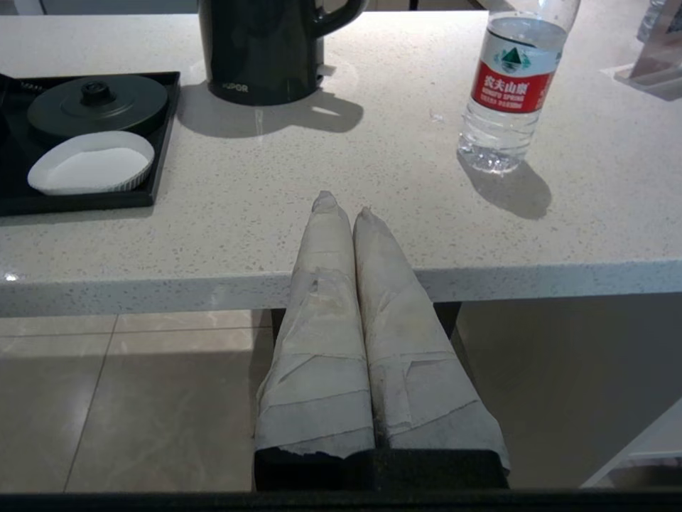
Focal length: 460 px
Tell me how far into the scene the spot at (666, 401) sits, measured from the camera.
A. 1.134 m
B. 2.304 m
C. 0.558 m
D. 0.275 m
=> C.
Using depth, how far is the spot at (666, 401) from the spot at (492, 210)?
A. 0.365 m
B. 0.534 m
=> A.
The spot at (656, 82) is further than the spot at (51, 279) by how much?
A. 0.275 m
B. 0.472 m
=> A.
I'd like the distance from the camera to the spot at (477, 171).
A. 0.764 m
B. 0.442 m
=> B.
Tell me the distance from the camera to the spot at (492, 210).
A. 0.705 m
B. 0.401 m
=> B.
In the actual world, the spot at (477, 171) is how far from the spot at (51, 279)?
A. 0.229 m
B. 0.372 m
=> B.
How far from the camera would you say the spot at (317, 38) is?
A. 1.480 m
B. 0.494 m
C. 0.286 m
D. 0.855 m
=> B.
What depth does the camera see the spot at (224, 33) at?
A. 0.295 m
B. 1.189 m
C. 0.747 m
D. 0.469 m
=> D.
